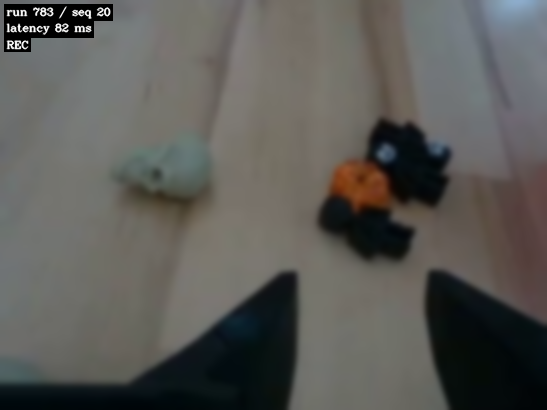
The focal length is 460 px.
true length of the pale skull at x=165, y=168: 3 cm.
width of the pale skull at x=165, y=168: 2 cm.
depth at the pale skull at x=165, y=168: 16 cm.
